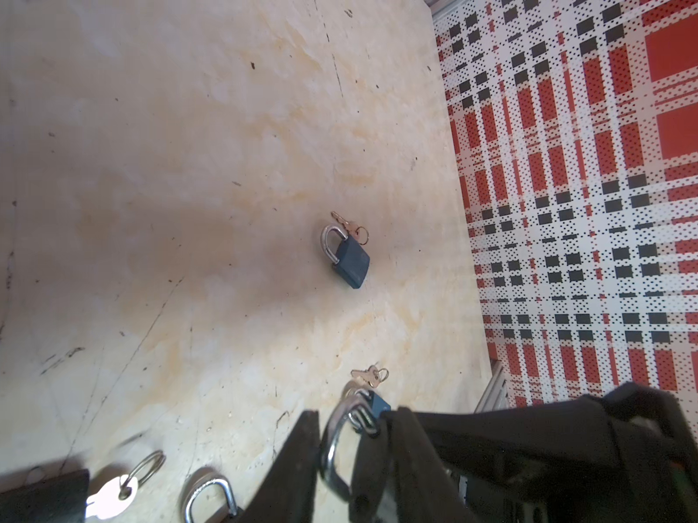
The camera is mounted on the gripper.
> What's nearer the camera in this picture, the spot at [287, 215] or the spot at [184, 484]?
the spot at [184, 484]
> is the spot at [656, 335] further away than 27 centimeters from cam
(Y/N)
Y
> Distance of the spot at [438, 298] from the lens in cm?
44.7 centimeters
